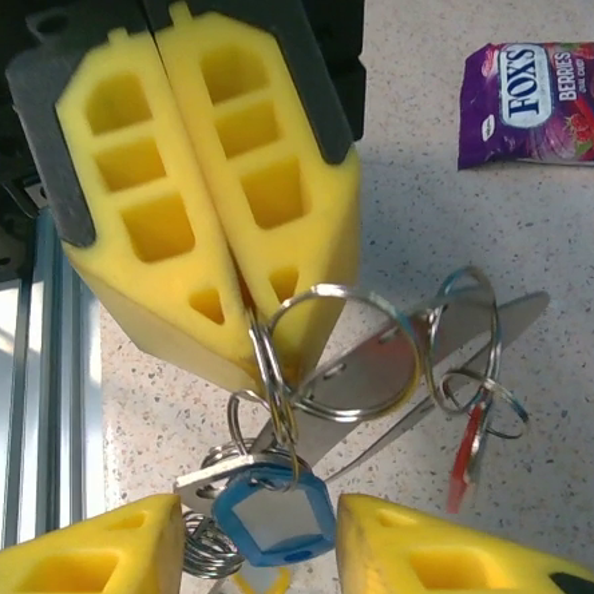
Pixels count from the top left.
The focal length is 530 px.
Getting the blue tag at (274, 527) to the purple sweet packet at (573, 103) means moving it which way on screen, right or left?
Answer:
right
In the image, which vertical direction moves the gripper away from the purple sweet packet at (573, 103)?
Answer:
down
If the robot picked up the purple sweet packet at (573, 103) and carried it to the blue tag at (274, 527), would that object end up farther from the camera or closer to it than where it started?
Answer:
closer
